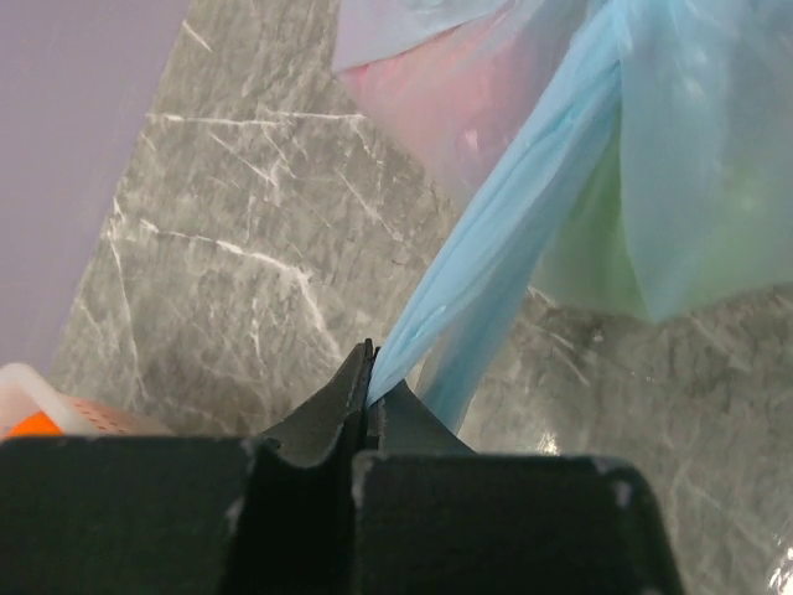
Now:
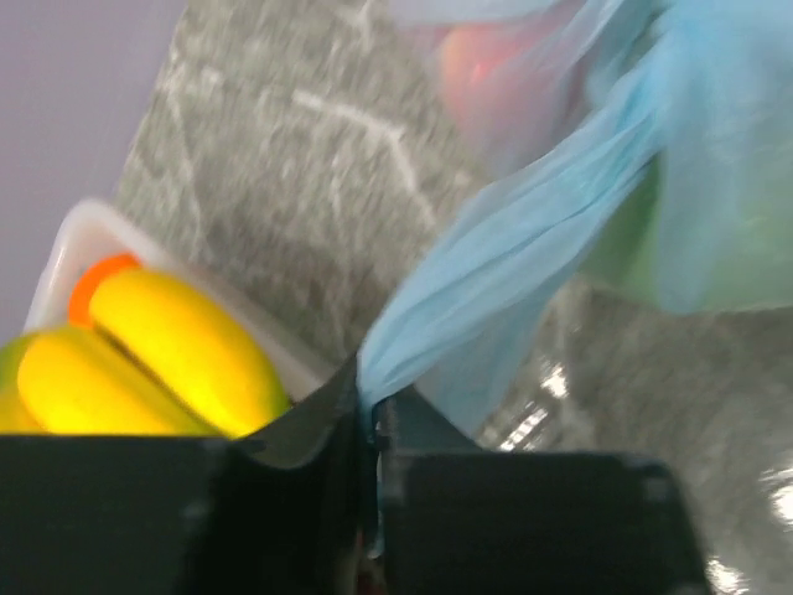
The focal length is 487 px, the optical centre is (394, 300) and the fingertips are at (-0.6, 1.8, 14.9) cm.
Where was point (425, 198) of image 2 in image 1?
[333, 336]
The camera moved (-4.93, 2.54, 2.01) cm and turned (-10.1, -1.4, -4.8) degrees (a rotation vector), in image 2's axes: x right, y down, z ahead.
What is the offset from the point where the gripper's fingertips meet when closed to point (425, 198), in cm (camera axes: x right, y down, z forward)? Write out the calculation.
In image 1: (333, 336)
Lens distortion: small
Corrected for the turn = (333, 336) rotated by (10.1, 1.4, 4.8) degrees = (346, 245)
Shift in x = 346 - 425 = -79 px
Pixels from centre = 346 - 394 = -48 px
Depth = (focal length · move right - pixels from centre · move ahead) / shift = (487 · (-4.93) - (-48) · 2.01) / (-79) = (-2400.91 - (-96.48)) / (-79) = -2304.43 / (-79) = 29.2 cm
Right of the camera = (x - centre x) · depth / focal length = (425 - 394) · 29.2 / 487 = 1.9 cm
Down from the camera = (y - centre y) · depth / focal length = (198 - 300) · 29.2 / 487 = -6.1 cm
Offset = (right, down, depth) - fingertips = (1.9, -6.1, 29.2) - (-0.6, 1.8, 14.9) = (2.5, -7.9, 14.3) cm
If I closed now, would that point be between the fingertips? no
